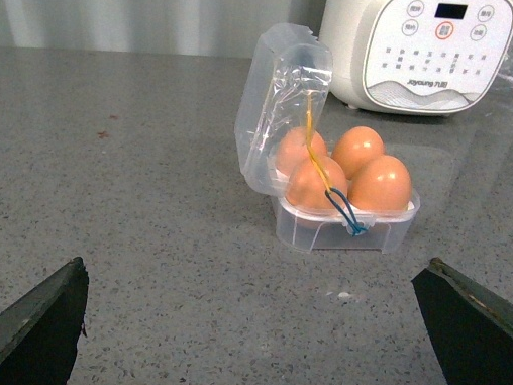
Question: If detections are sorted by top-left-origin y in descending order, which comes first, the egg at [381, 187] or the lid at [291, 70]?
Answer: the egg

Question: Nudging the egg at [381, 187] so it sits further from the image's vertical centre line means moving it which way, left or right?
Answer: right

Question: If the image were rotated 180 degrees in its own plane, which side of the lid would the egg at [381, 187] be on, left or right?
Answer: left

